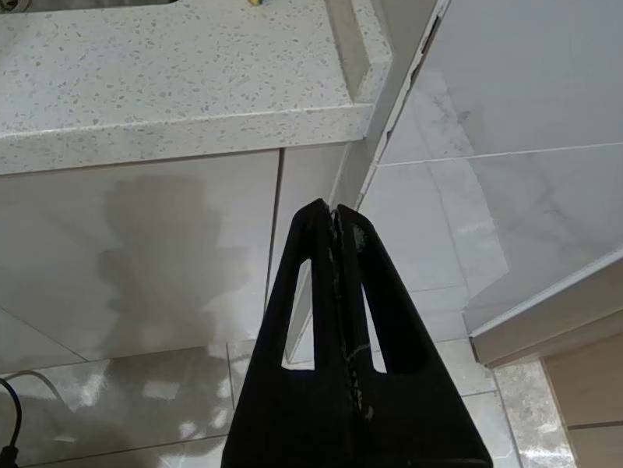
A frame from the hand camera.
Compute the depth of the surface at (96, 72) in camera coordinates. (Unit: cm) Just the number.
30.1
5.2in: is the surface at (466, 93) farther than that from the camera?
yes
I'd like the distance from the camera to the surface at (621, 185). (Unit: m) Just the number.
0.451
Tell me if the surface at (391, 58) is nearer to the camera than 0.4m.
yes
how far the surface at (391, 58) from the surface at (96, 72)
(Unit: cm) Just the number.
17.6
